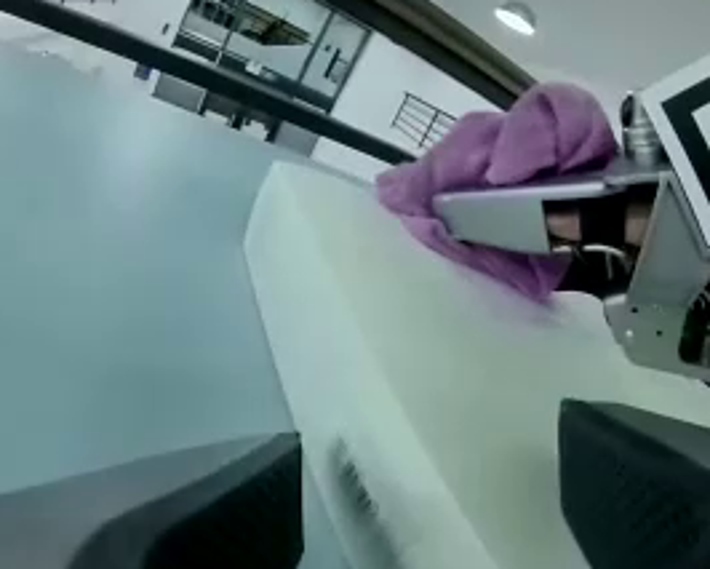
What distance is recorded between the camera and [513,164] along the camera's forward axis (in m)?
0.178

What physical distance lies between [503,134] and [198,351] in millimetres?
175

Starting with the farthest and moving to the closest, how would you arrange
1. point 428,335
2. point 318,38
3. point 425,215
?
point 318,38
point 425,215
point 428,335

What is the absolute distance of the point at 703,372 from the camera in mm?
150

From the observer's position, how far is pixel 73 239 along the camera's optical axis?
7.67 inches

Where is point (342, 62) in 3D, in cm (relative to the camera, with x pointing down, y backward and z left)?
(-373.6, -627.6, 32.4)

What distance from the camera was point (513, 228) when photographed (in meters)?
0.181

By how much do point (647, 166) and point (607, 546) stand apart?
0.436 feet

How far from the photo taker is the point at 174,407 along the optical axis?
0.497ft

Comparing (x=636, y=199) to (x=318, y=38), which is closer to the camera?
(x=636, y=199)

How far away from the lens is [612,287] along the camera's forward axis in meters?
0.173

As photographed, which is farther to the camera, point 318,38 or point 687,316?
point 318,38

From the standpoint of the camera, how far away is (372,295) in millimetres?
133

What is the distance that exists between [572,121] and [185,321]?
20.5 cm

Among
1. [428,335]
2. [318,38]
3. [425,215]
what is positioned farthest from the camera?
[318,38]

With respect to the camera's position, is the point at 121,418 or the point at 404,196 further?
the point at 404,196

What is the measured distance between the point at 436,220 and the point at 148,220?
0.172m

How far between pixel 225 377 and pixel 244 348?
21mm

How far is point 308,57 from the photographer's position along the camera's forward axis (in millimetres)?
6250

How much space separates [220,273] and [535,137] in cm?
18.4

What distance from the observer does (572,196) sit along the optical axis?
0.151m

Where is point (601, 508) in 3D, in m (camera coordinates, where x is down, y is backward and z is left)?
(0.052, -0.074, -0.051)

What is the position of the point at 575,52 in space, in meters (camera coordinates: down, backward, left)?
(-3.133, -4.314, -2.899)
